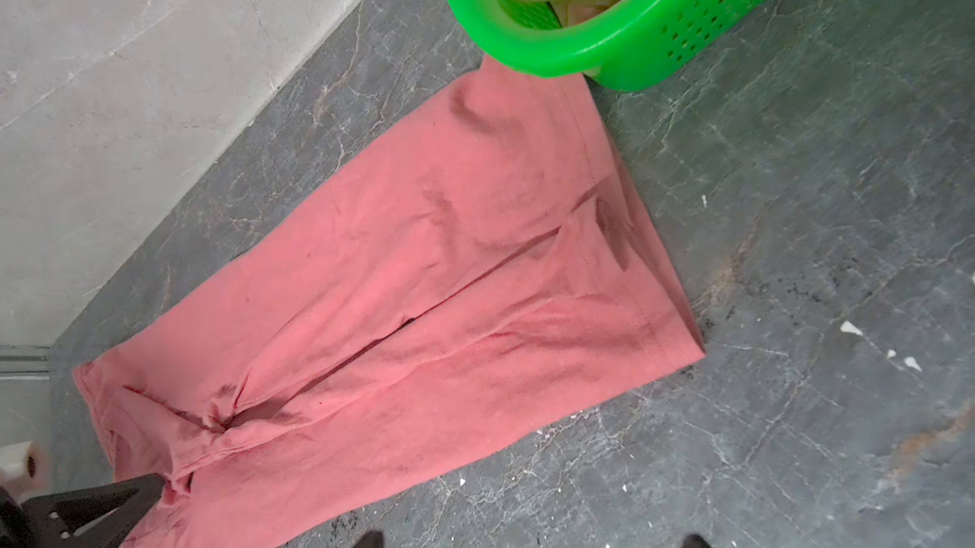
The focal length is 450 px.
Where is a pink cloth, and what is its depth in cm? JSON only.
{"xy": [460, 297], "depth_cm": 28.5}
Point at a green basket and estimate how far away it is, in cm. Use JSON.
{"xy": [634, 27], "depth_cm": 15.7}
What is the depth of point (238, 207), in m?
0.442
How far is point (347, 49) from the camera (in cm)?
38.6
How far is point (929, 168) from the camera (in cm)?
18.9
